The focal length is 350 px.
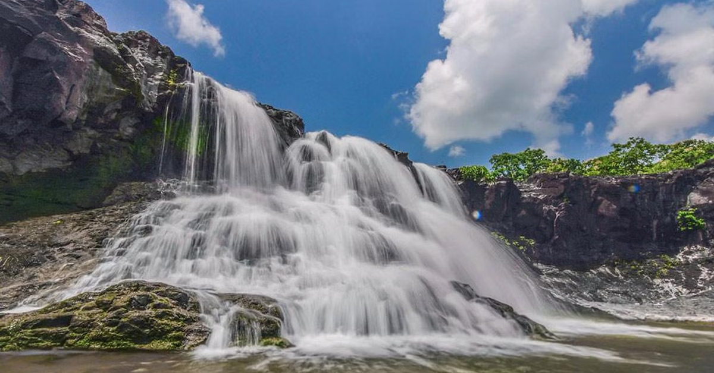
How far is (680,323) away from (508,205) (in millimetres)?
14510

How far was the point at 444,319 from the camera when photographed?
31.2 feet

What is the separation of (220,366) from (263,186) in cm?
1469

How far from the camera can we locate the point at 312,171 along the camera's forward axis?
21172 mm

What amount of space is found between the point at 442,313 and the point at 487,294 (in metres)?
7.38

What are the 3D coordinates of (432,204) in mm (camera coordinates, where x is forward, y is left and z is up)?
(25578, -5602, -1296)

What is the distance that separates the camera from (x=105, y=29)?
17.2 meters

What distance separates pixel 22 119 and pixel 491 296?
21.5 meters

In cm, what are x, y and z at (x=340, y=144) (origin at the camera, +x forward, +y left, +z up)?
(2492, 122, 306)

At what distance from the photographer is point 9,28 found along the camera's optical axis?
552 inches

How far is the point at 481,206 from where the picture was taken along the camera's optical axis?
29047mm

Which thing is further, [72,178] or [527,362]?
[72,178]

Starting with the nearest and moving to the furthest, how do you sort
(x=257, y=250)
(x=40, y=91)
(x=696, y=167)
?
(x=257, y=250) < (x=40, y=91) < (x=696, y=167)

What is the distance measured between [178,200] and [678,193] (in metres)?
35.7

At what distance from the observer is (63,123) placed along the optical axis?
1485 cm

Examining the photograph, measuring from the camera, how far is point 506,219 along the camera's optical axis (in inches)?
1117

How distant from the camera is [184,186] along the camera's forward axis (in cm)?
1741

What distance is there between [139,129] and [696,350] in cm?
2225

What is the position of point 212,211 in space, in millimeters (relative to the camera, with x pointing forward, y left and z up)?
(14188, 5935, -1036)

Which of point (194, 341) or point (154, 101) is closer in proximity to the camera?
point (194, 341)

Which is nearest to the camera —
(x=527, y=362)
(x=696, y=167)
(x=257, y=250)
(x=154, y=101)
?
(x=527, y=362)

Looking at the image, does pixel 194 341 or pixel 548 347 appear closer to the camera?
pixel 194 341

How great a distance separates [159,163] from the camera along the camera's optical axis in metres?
17.9
